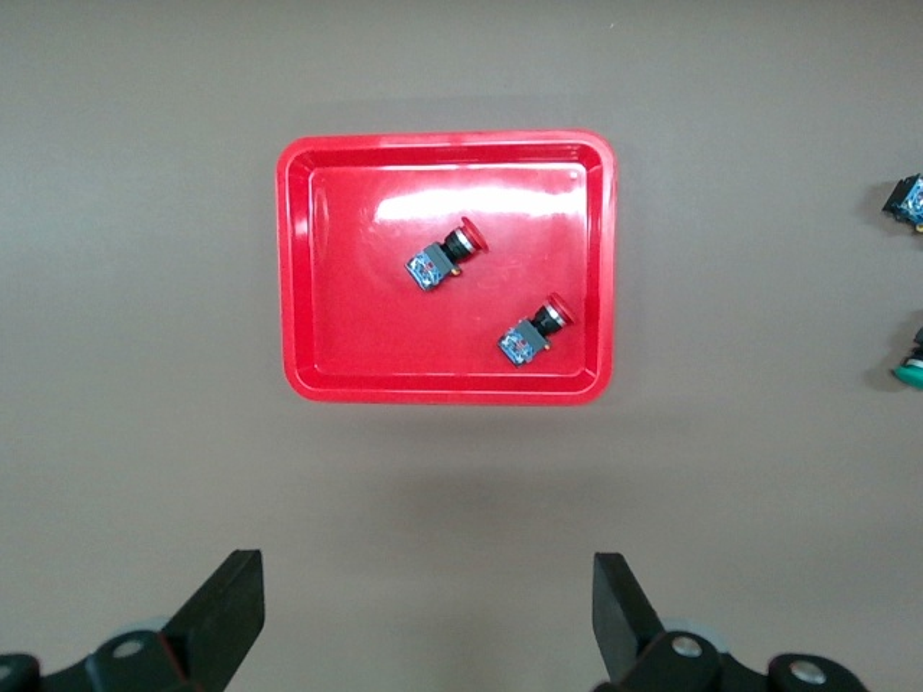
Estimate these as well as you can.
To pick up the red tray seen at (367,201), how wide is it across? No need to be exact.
13 inches
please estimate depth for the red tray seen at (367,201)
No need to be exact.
23 inches
